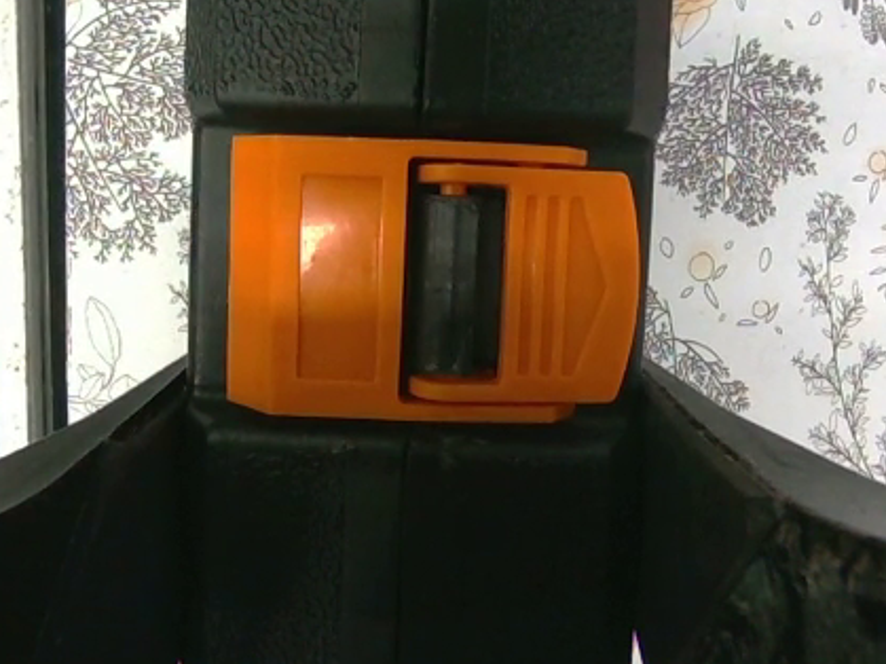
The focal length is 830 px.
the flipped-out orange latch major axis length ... 5.4 cm
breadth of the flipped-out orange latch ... 3.6 cm
